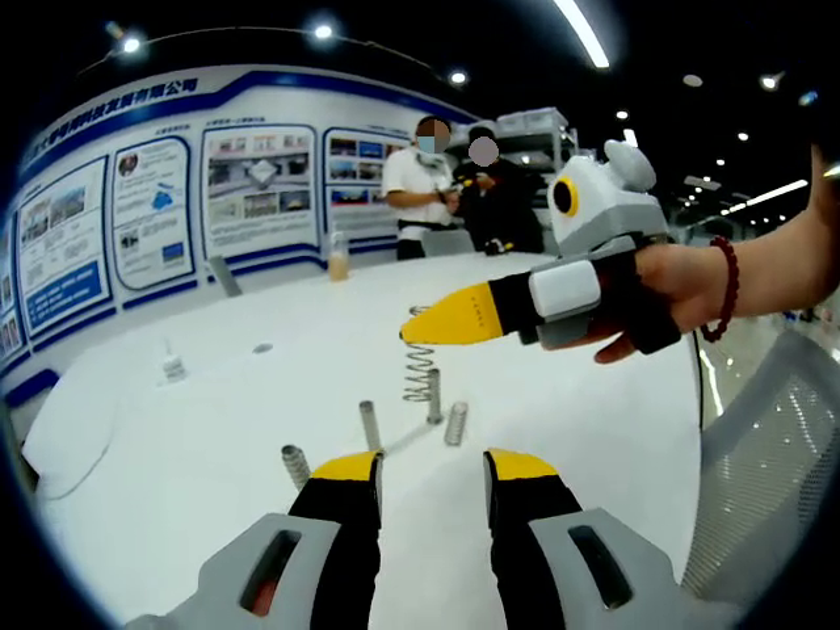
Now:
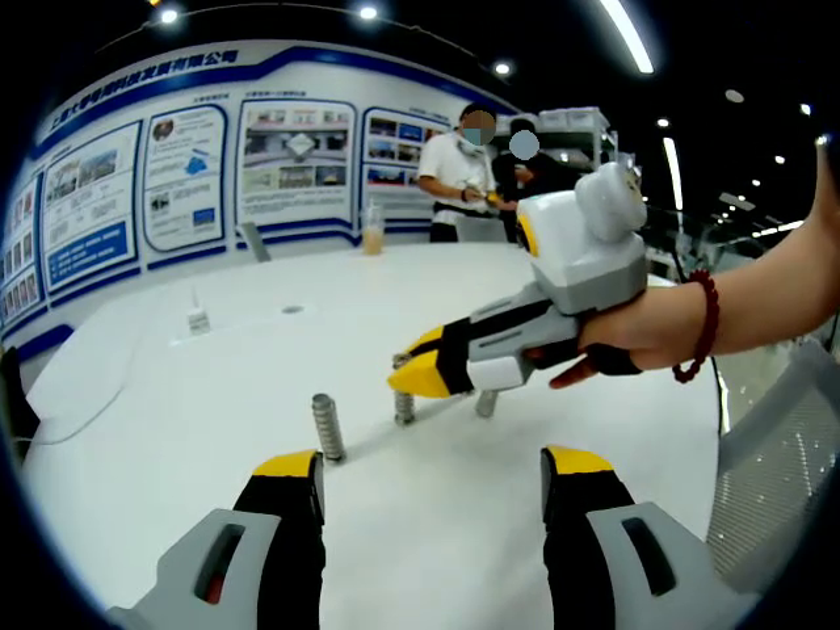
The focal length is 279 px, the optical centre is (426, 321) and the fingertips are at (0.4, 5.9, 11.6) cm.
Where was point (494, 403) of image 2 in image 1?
[462, 428]
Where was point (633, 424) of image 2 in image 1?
[609, 429]
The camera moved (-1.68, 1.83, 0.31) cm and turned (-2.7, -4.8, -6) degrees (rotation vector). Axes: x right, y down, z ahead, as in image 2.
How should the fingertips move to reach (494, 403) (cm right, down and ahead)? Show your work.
Same point in image 1: (462, 428)
Lens distortion: too large to triangulate
Depth by eye: about 24.3 cm
Right of the camera: about 6.2 cm
Down from the camera: about 7.5 cm
From the fingertips = (right, down, depth) - fingertips = (6.2, 7.5, 24.3) - (0.4, 5.9, 11.6) = (5.8, 1.6, 12.7) cm
Between the fingers? no
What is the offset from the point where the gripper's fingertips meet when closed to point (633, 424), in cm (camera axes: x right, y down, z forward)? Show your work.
Same point in image 1: (609, 429)
Lens distortion: too large to triangulate
Depth by eye: about 20.5 cm
Right of the camera: about 20.3 cm
Down from the camera: about 10.2 cm
From the fingertips = (right, down, depth) - fingertips = (20.3, 10.2, 20.5) - (0.4, 5.9, 11.6) = (19.9, 4.3, 8.9) cm
Between the fingers? no
